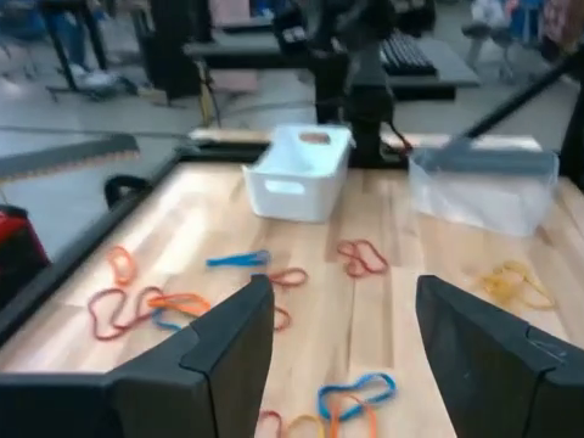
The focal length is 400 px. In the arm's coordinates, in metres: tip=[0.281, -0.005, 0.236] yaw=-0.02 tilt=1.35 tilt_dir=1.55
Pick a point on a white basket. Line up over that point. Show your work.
White basket: at (296, 178)
Going straight down, the gripper lands: below the image
Offset right in the image ≈ -0.033 m
Offset up in the image ≈ 0.416 m
Image right, in the arm's axes = (cos(yaw), sin(yaw)) = (cos(-0.02), sin(-0.02)) = (1.000, -0.020)
Image up, in the arm's axes = (-sin(yaw), cos(yaw)) = (0.020, 1.000)
Move = offset right × image right + offset up × image up = -0.033 × (1.000, -0.020) + 0.416 × (0.020, 1.000) = (-0.025, 0.417) m
Goal = tip + move = (0.281, -0.005) + (-0.025, 0.417) = (0.256, 0.412) m
Distance to move = √((-0.025)² + 0.417²) = 0.418 m
Already lined up (within 0.02 m)? 0.418 ≥ 0.02, so no
